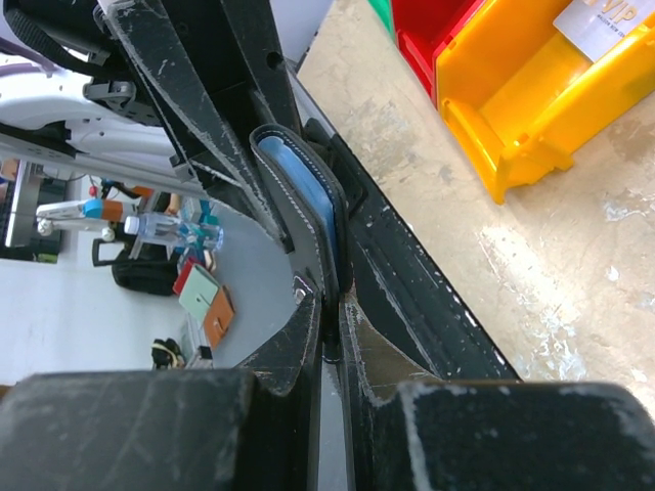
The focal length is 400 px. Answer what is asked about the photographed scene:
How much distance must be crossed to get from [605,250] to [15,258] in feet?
10.435

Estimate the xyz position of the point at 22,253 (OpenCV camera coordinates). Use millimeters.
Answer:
(-2045, 9, 2591)

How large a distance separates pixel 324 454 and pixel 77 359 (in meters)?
2.538

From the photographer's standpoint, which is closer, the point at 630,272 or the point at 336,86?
the point at 630,272

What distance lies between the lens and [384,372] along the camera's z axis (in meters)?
0.076

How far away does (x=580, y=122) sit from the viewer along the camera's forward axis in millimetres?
278

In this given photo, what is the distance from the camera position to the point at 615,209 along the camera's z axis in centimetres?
29.1

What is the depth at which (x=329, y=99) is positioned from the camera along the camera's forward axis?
607 millimetres

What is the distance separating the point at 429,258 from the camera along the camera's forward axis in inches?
16.49

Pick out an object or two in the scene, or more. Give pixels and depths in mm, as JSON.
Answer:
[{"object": "yellow plastic bin", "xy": [523, 91], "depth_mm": 357}]

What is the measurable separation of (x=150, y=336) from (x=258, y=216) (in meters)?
2.900

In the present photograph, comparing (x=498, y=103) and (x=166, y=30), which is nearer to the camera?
(x=166, y=30)

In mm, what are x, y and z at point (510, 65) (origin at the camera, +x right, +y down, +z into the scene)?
(155, -165, 354)

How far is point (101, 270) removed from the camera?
279.2 centimetres

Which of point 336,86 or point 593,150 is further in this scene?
point 336,86

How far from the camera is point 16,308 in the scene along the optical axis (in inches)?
94.80

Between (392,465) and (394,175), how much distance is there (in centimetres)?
45.7

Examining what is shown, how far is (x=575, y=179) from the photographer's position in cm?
31.6
